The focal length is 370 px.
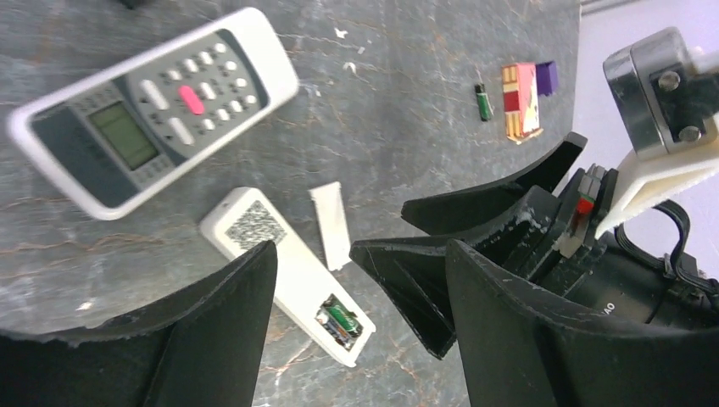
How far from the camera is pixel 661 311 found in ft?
0.491

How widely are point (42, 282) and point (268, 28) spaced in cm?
16.5

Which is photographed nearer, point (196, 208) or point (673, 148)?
point (673, 148)

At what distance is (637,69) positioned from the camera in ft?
0.398

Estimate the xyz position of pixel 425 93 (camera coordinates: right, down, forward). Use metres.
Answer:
(0.057, -0.105, 0.347)

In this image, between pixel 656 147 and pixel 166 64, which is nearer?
pixel 656 147

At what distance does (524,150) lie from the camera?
53.1 cm

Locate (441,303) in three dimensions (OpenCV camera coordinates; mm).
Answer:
(40, 52, 191)

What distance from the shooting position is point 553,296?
0.091 metres

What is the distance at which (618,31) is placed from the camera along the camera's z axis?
2.319 feet

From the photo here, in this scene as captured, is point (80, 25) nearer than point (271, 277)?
No

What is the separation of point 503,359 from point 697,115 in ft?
0.341

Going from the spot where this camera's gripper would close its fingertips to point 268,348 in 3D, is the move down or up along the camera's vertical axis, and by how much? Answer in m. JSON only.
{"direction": "down", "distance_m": 0.073}

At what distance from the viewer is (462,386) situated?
0.423m

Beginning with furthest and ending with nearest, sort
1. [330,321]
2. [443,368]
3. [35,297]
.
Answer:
[443,368] → [330,321] → [35,297]

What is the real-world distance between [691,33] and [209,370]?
881 millimetres

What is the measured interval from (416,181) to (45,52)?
0.877ft

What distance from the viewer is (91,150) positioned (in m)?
0.151

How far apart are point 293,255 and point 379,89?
0.158 m

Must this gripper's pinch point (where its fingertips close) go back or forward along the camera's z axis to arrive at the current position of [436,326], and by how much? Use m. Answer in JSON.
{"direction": "forward", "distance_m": 0.045}

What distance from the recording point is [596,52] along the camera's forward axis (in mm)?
727

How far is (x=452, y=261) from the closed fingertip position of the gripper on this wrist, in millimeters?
37

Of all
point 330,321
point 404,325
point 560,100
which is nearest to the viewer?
point 330,321

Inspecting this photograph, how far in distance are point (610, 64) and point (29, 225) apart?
0.765ft

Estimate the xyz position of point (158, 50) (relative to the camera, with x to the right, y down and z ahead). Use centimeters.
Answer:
(-9.6, -7.2, 16.9)

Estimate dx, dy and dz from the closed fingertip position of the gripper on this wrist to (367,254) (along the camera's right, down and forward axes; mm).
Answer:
(3, 10, 64)

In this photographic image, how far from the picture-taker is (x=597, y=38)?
729mm
